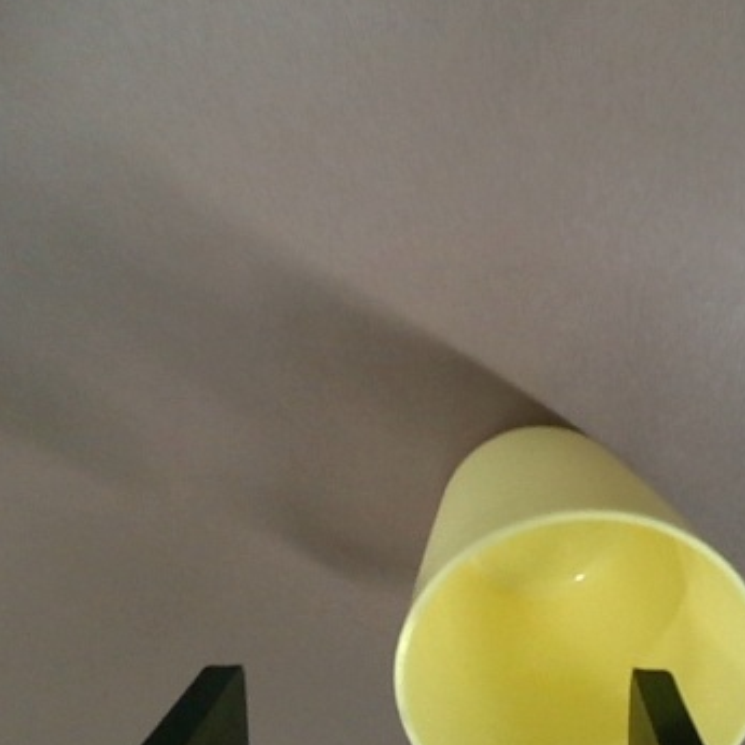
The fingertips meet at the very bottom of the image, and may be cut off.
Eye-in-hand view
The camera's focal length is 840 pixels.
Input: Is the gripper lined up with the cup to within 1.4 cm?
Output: No.
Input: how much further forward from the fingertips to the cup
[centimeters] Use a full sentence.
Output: To be level with the cup, the gripper must still advance 9.1 cm.
